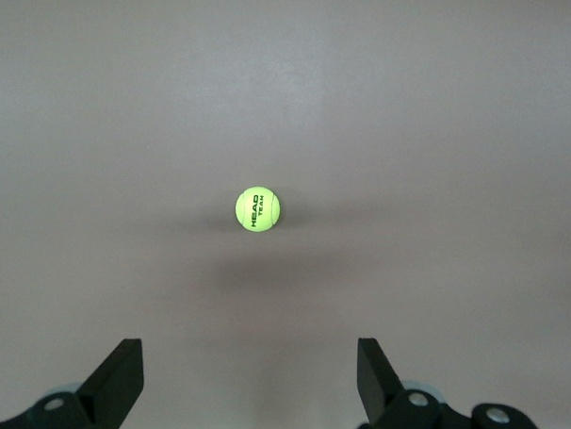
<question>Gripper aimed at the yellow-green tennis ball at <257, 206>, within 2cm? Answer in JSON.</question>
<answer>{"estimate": false}</answer>
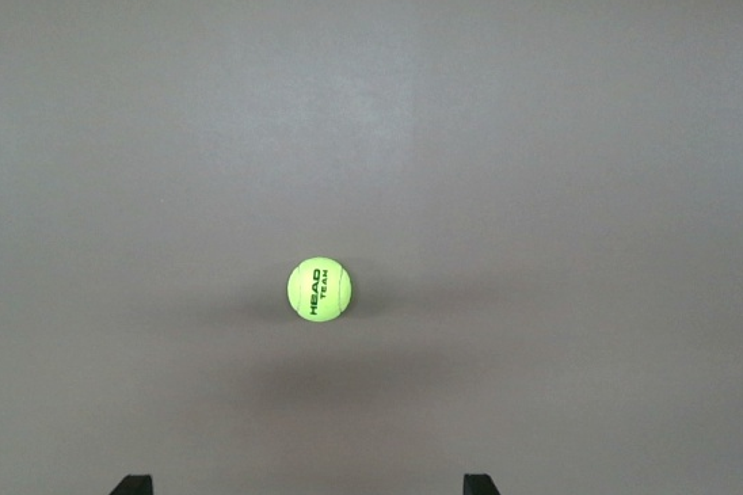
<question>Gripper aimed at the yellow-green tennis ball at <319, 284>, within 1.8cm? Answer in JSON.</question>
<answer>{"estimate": false}</answer>
